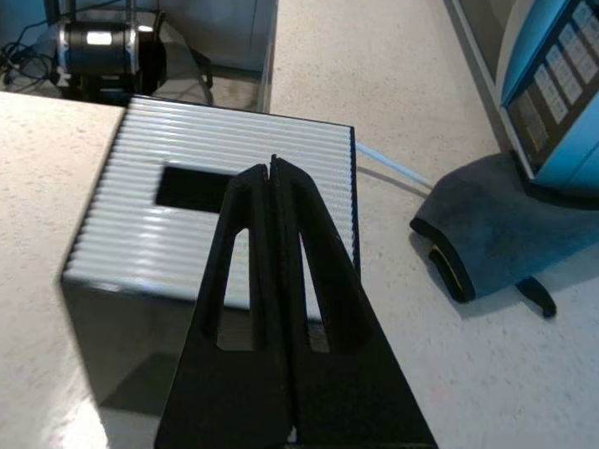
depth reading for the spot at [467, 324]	43 cm
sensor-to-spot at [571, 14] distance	45 cm
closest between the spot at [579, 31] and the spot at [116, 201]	The spot at [116, 201]
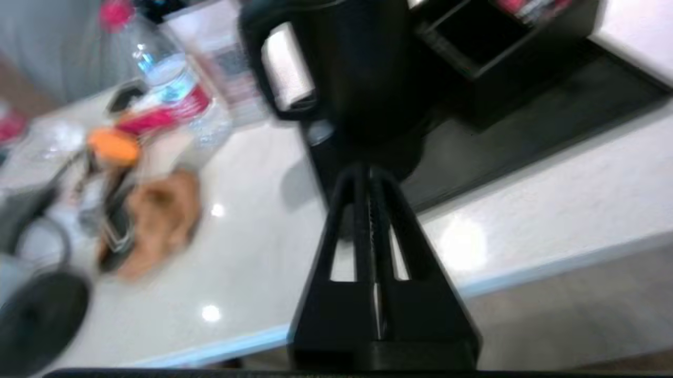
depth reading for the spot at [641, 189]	29 cm
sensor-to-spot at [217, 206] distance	44 cm
